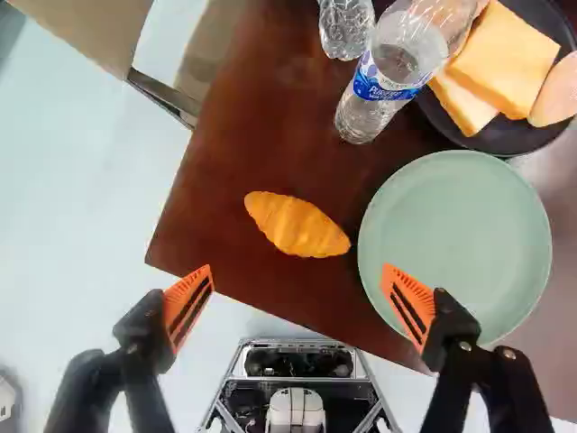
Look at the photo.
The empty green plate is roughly 25.8 centimetres across.
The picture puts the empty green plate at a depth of 29.2 centimetres.
